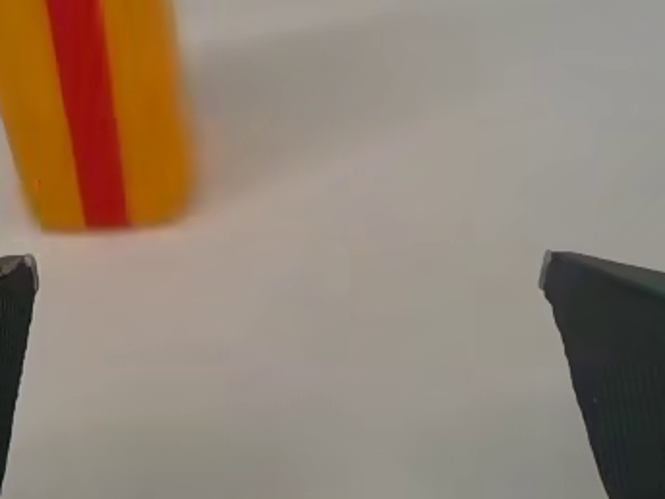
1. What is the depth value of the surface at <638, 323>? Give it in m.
~0.087 m
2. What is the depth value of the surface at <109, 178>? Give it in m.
~0.178 m
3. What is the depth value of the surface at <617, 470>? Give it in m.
~0.090 m
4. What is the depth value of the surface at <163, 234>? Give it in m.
~0.190 m
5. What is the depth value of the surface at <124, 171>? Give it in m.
~0.177 m
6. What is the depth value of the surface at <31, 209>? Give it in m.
~0.181 m
